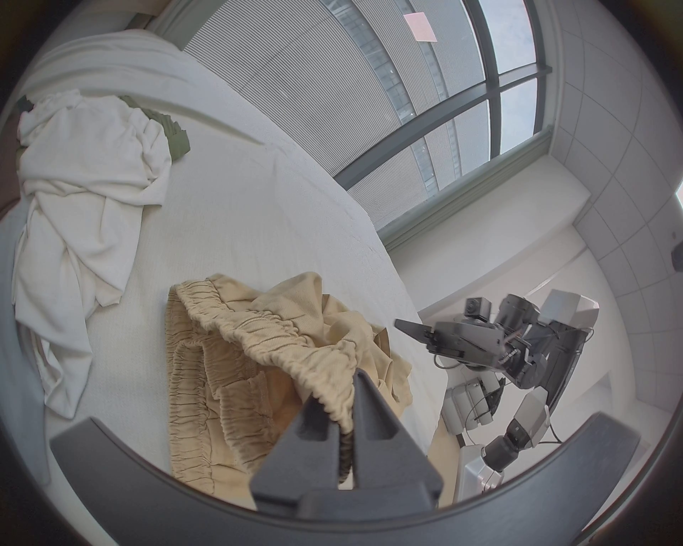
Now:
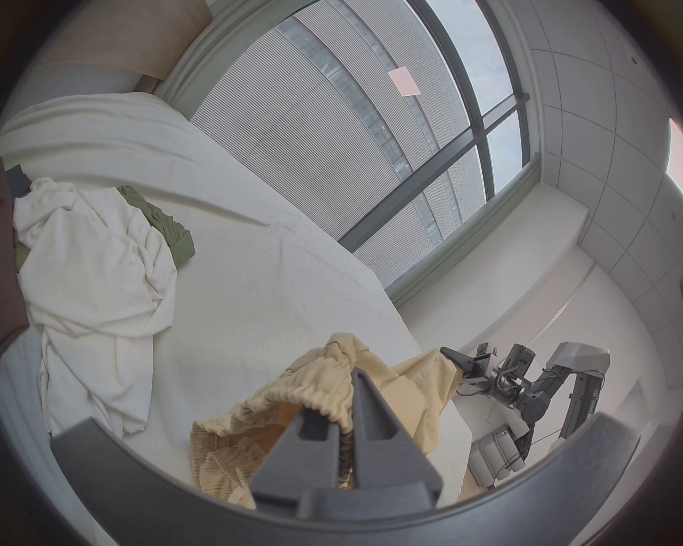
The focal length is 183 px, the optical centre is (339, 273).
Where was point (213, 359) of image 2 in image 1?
[203, 239]
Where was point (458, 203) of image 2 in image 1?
[460, 155]
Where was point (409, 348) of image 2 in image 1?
[397, 289]
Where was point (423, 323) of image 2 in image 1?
[411, 269]
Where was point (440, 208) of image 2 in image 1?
[441, 158]
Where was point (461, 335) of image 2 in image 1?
[445, 286]
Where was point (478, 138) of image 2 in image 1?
[491, 93]
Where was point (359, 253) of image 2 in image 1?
[353, 192]
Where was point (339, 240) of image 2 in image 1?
[334, 176]
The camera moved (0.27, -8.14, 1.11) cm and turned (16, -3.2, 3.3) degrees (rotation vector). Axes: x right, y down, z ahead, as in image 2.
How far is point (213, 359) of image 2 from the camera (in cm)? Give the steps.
Match in image 1: (203, 239)
Lens distortion: too large to triangulate
Depth ≈ 18.1 cm
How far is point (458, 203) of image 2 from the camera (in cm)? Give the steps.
Match in image 1: (460, 155)
Lens distortion: too large to triangulate
Depth ≈ 156.7 cm
